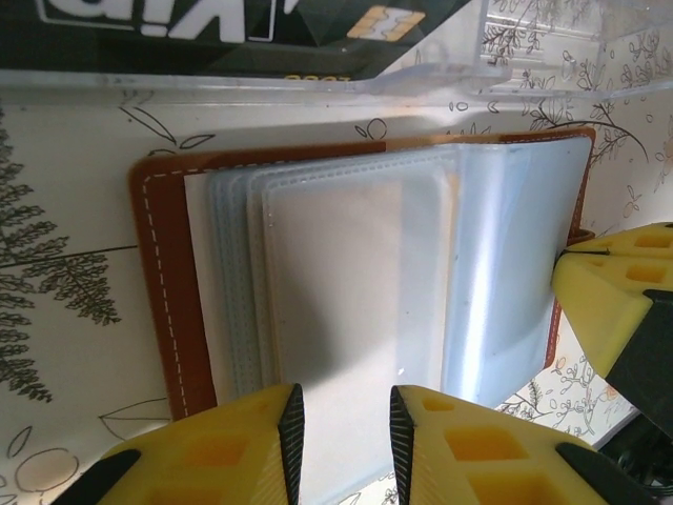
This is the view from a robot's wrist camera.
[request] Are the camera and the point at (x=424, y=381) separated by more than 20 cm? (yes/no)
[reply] no
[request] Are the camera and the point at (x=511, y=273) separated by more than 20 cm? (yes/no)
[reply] no
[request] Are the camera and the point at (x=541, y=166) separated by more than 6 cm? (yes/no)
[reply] yes
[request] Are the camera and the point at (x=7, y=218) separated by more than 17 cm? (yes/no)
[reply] no
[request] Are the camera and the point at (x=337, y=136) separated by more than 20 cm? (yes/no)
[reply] no
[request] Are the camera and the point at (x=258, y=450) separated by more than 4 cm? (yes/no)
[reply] yes
